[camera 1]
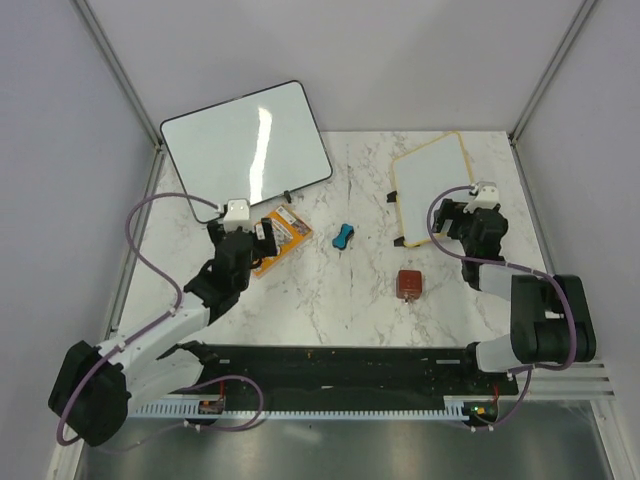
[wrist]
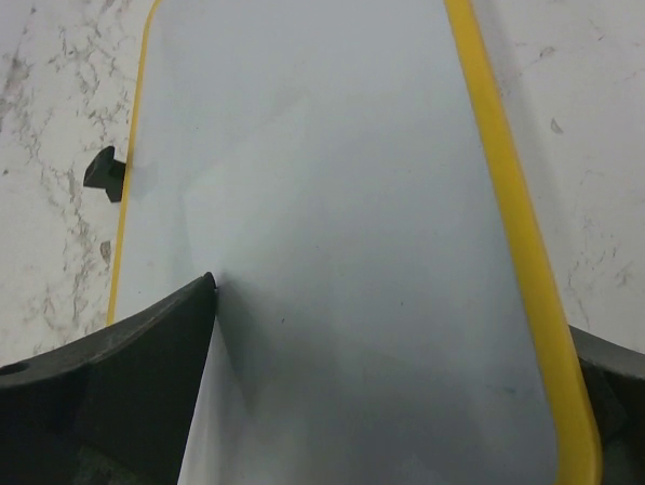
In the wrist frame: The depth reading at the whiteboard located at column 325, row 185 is 13.5 centimeters.
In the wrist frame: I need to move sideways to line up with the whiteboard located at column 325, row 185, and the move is 0.4 centimeters to the left.
